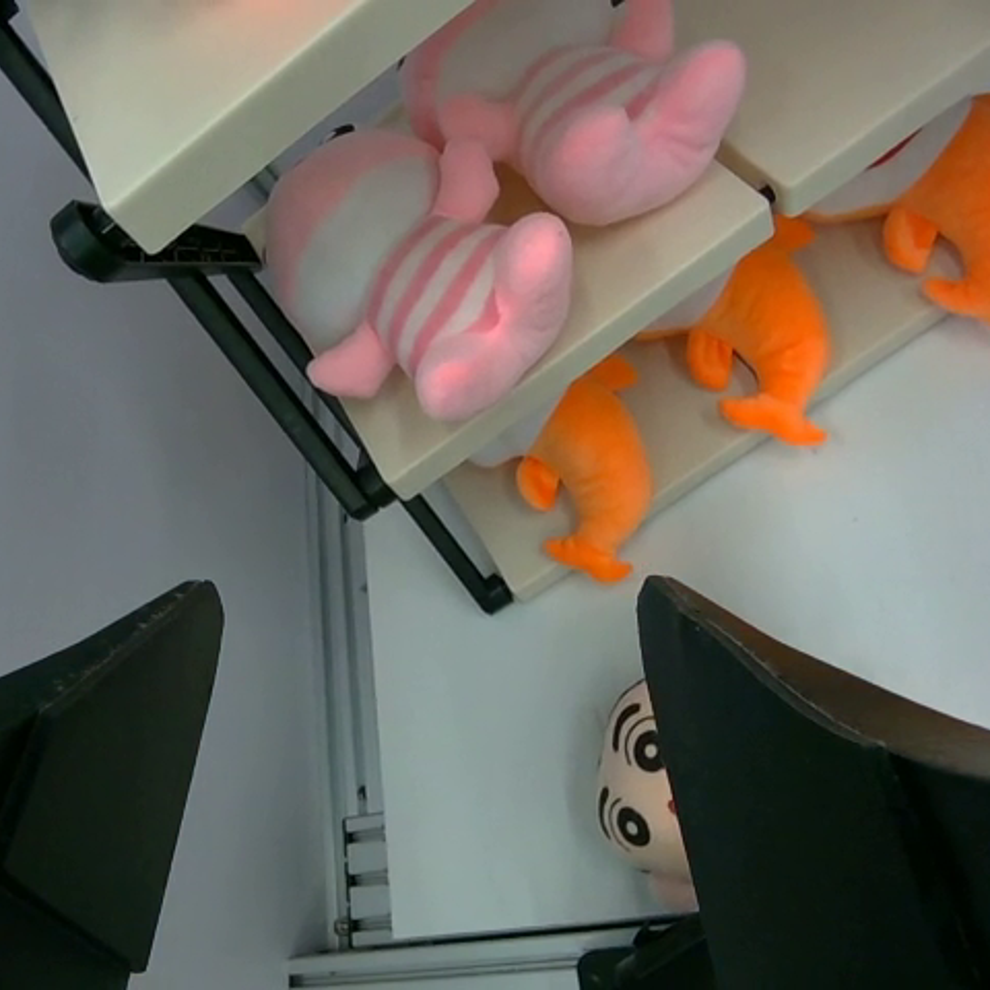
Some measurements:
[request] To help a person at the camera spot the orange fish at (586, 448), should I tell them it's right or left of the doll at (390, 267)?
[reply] right
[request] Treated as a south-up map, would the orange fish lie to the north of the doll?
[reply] yes
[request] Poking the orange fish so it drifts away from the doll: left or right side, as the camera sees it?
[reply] left
